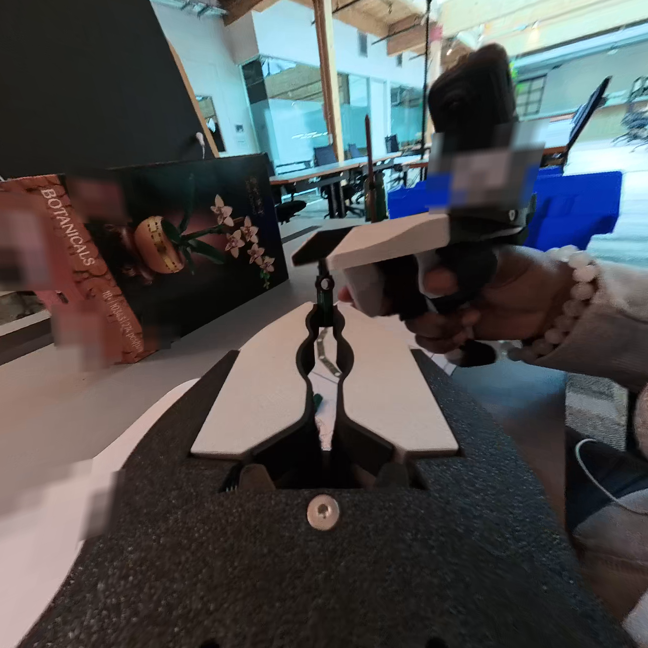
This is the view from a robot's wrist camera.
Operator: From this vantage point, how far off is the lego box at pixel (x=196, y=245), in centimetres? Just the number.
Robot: 33.6
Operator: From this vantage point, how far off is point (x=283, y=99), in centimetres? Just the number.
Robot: 492.5
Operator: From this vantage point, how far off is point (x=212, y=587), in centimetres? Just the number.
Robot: 4.1
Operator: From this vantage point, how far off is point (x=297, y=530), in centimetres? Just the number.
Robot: 4.7
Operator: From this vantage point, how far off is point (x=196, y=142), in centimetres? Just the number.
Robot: 43.1
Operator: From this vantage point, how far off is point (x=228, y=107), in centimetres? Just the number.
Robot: 480.0
